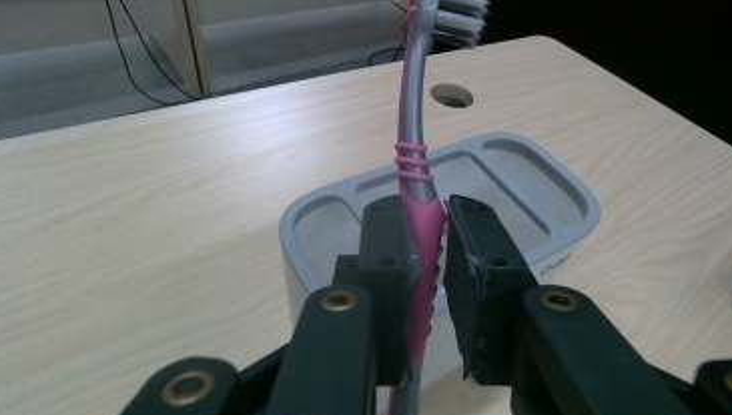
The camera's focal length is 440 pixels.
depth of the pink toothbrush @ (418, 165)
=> 4.2 inches
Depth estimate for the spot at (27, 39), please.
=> 45.3 inches
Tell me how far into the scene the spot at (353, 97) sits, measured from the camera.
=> 18.0 inches
